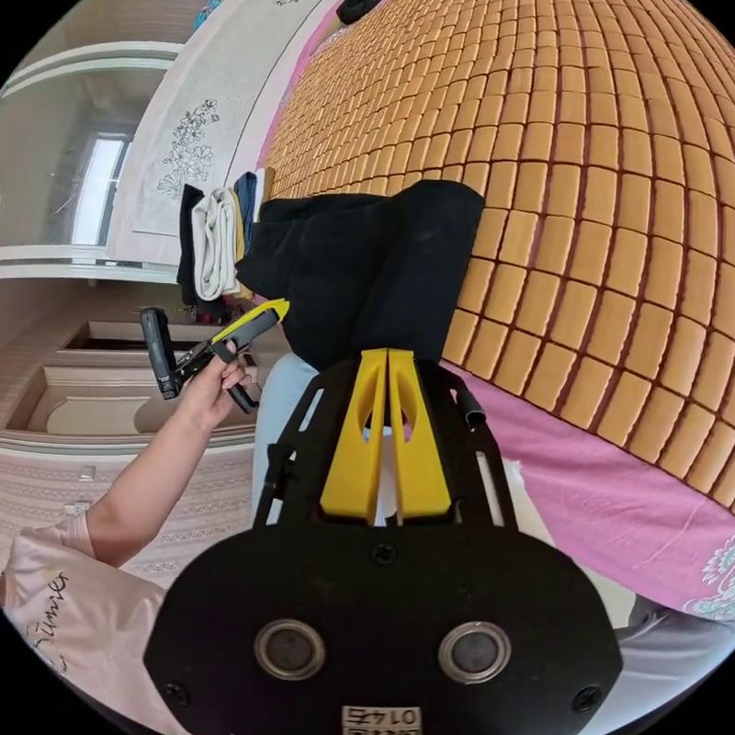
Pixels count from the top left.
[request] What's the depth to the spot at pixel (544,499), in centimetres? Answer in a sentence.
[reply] The estimated depth of the spot at pixel (544,499) from the camera is 12.8 cm.
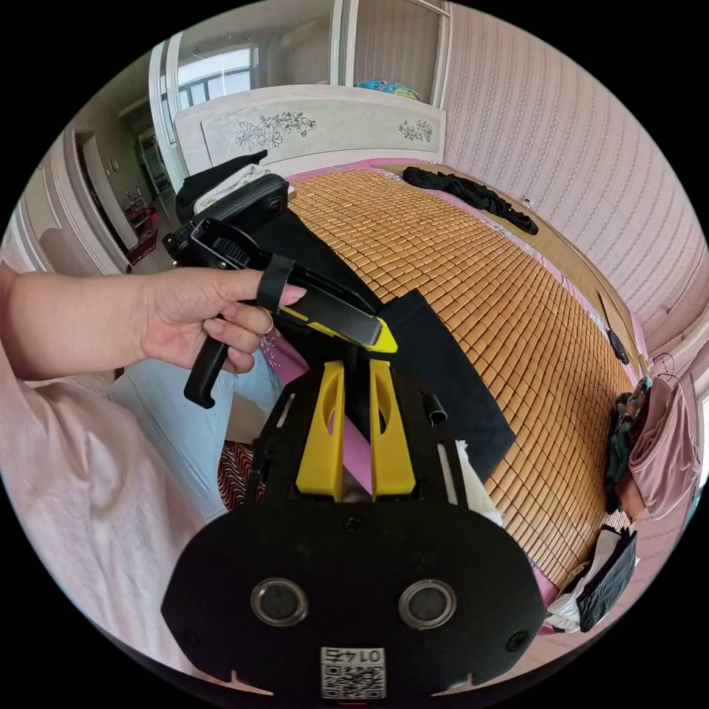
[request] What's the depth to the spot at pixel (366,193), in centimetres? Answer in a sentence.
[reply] The estimated depth of the spot at pixel (366,193) from the camera is 62.4 cm.
